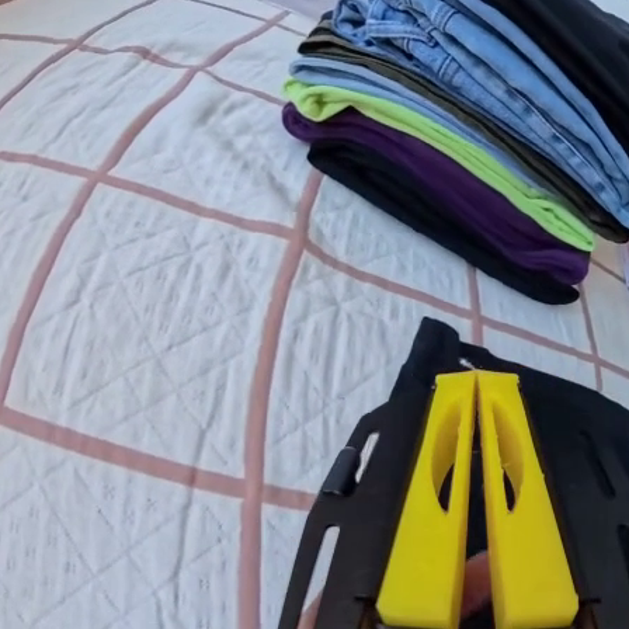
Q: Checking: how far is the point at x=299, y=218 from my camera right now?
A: 0.394 m
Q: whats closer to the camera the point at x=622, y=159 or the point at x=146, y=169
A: the point at x=622, y=159
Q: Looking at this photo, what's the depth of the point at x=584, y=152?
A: 0.314 m
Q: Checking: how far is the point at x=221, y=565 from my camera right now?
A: 0.236 m
